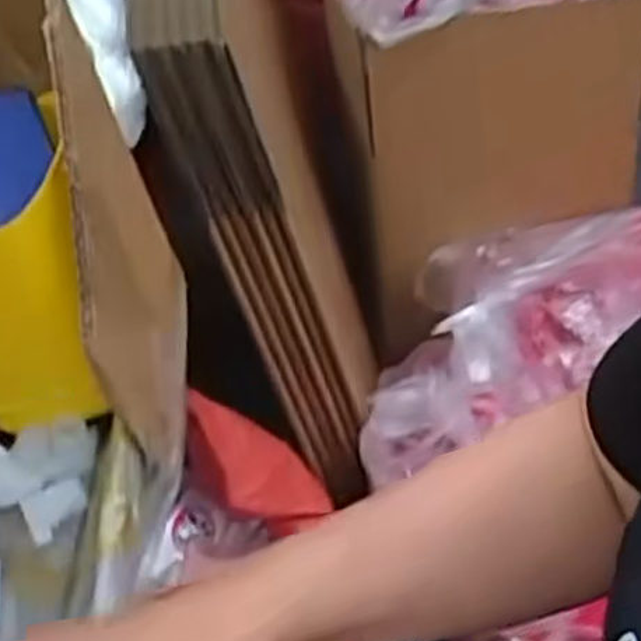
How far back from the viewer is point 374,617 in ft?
1.25

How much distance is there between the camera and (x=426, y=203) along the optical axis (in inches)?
58.66

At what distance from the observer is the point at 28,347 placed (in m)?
0.53

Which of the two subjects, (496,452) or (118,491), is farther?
(118,491)

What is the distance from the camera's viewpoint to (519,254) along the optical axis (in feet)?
4.00

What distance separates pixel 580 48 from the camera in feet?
4.27

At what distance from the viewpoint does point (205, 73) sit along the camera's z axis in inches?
32.21

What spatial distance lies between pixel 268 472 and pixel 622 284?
0.46m

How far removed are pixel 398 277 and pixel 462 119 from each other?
327 millimetres

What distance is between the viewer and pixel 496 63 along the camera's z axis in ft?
4.22

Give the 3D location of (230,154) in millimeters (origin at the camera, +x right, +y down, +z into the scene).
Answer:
(-81, -149, 887)

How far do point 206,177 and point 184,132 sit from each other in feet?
0.17

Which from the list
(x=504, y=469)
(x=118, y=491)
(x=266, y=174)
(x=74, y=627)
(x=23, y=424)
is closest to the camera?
(x=74, y=627)

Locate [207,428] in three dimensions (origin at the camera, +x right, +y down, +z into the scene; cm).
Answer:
(-11.6, 11.1, 104.2)

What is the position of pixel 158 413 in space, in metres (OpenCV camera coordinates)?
(-0.083, 0.048, 0.523)

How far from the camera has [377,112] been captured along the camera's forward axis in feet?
4.29

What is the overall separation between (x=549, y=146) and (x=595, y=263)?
13.98 inches

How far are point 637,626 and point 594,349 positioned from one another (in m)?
0.79

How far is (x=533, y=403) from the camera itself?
3.604ft

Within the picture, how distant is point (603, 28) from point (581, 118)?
0.16m

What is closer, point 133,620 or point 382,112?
point 133,620

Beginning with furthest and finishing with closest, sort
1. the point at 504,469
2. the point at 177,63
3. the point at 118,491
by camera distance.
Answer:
the point at 177,63 > the point at 118,491 > the point at 504,469

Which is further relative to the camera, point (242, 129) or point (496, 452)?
point (242, 129)
